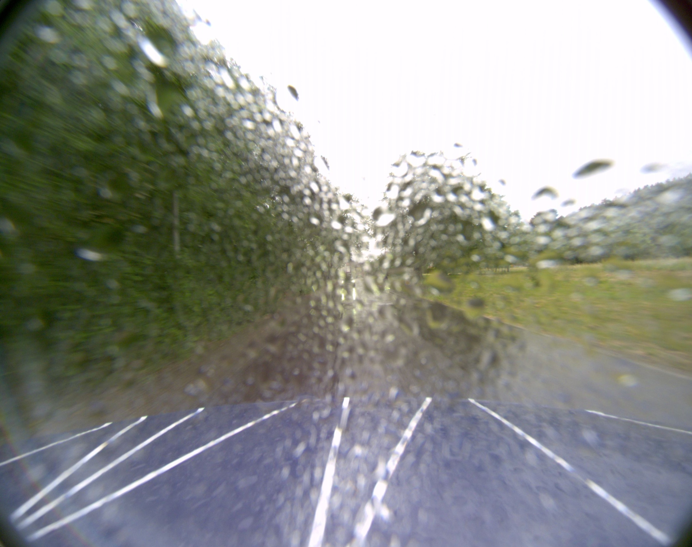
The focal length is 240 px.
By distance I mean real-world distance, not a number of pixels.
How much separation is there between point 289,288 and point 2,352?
35.1ft

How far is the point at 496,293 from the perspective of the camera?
36.0 feet

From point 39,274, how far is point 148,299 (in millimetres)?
1749

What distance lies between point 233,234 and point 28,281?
12.2ft

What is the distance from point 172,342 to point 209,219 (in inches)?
114

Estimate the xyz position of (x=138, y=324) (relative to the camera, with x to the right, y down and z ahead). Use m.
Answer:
(-3.27, 0.76, 3.81)

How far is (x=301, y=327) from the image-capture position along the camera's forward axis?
311 inches

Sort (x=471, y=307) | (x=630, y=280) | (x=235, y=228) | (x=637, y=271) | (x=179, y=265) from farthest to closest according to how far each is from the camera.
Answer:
(x=637, y=271) > (x=630, y=280) > (x=471, y=307) > (x=235, y=228) > (x=179, y=265)

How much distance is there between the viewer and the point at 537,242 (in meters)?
31.2

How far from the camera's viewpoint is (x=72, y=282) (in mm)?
2762

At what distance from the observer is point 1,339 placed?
2.27 metres

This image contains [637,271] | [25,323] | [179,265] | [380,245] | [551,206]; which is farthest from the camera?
[551,206]

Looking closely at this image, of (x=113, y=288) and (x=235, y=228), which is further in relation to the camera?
(x=235, y=228)

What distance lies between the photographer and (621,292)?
812cm

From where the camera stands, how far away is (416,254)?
81.2ft

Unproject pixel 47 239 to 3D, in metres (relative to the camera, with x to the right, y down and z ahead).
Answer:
(-2.96, -0.36, 2.40)

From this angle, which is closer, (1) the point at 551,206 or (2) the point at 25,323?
(2) the point at 25,323

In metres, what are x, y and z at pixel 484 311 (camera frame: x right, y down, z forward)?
(5.21, 1.36, 9.27)

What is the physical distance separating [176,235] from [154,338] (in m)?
1.97

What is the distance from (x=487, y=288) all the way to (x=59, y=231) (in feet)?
48.3

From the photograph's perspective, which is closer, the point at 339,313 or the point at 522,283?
the point at 339,313

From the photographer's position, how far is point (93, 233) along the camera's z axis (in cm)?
294

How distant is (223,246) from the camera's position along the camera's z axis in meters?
5.98
